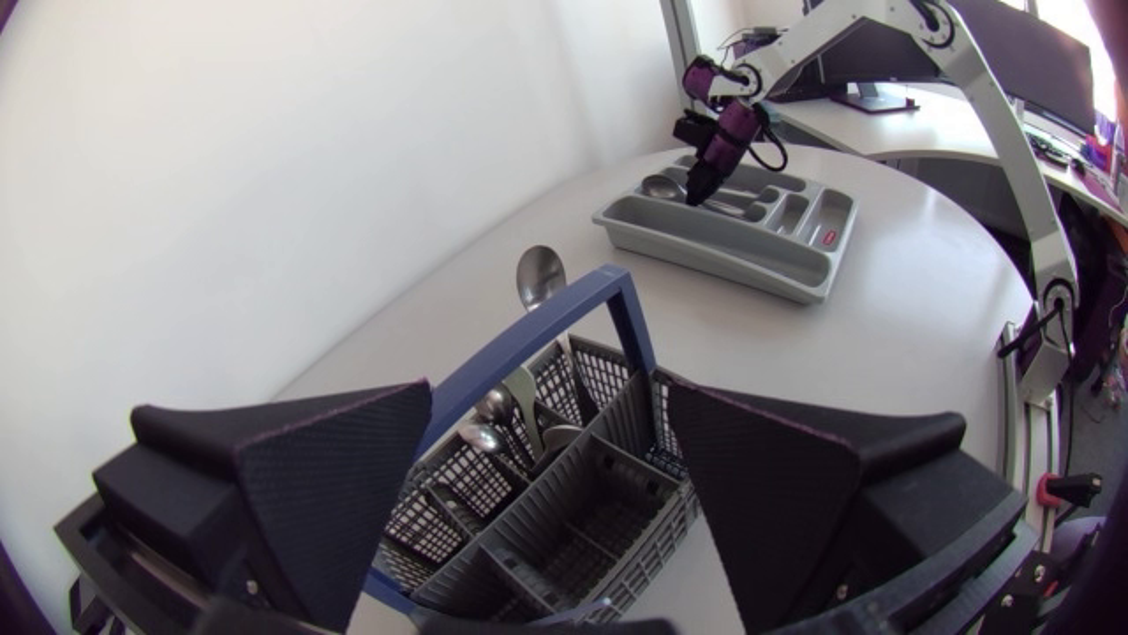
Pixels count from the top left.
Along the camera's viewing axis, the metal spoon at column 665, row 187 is 64 centimetres out.
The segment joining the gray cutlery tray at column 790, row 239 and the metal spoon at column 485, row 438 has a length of 44 centimetres.
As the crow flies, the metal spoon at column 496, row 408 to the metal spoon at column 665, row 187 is 50 centimetres.
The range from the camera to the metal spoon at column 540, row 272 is 30 centimetres.
